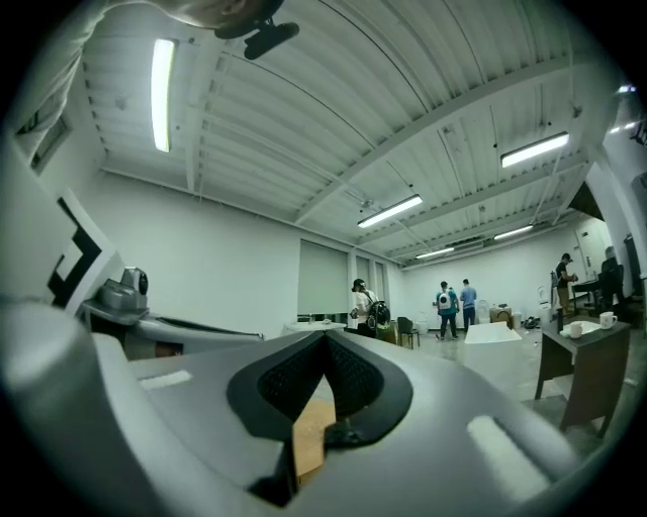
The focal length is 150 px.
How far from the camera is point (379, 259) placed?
15.862ft

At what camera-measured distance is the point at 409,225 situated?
2873 mm

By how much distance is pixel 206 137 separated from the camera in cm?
123.1

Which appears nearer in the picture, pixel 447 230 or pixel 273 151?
pixel 273 151

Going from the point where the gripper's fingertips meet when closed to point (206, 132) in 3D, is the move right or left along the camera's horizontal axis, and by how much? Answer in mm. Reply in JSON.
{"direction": "left", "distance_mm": 1331}

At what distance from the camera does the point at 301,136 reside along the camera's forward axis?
1400 millimetres

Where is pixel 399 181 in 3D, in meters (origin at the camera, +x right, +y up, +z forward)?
(1.068, 1.069, 1.969)

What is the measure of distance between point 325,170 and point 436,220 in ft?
8.907

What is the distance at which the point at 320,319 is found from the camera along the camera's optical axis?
3.101m

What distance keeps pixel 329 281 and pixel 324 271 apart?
26.6cm

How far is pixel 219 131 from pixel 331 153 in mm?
1309

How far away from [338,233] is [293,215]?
3.871 ft

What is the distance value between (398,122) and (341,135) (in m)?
0.622

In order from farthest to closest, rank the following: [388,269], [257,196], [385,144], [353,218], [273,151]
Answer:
[388,269]
[353,218]
[257,196]
[273,151]
[385,144]

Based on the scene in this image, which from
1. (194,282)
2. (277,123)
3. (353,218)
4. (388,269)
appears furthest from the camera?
(388,269)

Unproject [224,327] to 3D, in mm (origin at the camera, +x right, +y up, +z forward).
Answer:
(-1470, -1062, 1844)

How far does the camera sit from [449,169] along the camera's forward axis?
1606 millimetres

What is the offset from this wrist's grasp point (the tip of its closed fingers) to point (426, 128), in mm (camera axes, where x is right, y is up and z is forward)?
(935, 1227, 914)

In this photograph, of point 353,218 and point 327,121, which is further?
point 353,218

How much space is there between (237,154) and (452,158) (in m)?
2.726

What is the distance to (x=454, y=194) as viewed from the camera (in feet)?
6.722

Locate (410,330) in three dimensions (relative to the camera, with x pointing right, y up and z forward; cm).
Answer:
(192.7, -174.2, 300.4)

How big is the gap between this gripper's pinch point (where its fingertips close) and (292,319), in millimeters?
2734

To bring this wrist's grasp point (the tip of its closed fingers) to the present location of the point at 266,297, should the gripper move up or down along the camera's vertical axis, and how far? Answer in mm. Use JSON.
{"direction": "down", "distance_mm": 656}

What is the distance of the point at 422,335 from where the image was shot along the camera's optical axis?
13.113 feet

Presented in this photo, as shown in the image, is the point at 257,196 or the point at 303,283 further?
the point at 303,283

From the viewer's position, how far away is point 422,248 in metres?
3.991
